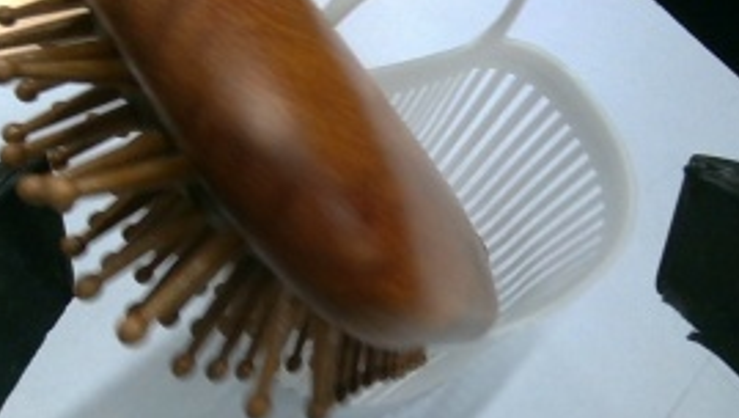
The depth of the wooden hairbrush at column 267, row 136 is 4.9 centimetres.
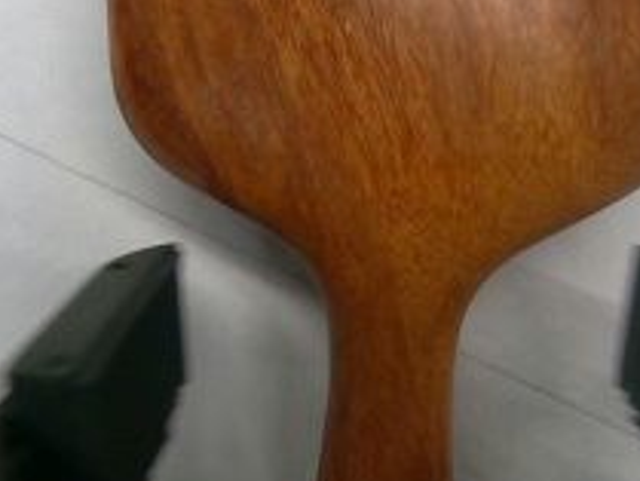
The depth of pixel column 154, row 353 is 8.3 centimetres.
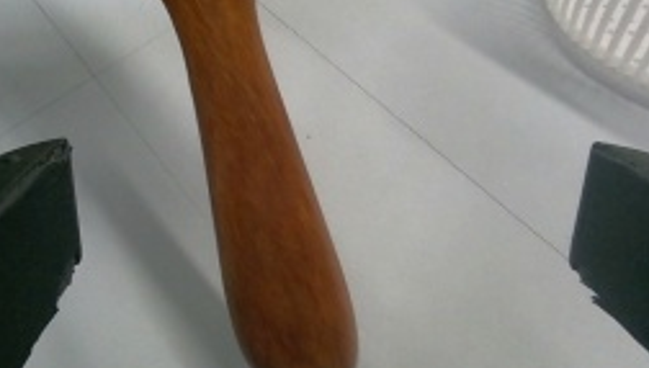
The depth of the handle at column 269, row 217 is 11.7 centimetres.
